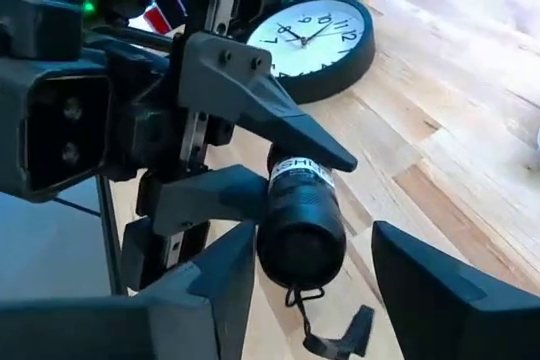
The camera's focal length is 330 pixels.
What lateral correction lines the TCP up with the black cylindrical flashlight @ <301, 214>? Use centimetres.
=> Left 0.7 centimetres.
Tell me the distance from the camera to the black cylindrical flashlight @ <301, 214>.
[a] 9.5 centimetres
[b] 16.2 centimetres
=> a
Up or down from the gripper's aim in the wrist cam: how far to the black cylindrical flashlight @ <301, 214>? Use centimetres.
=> Up 1.3 centimetres.
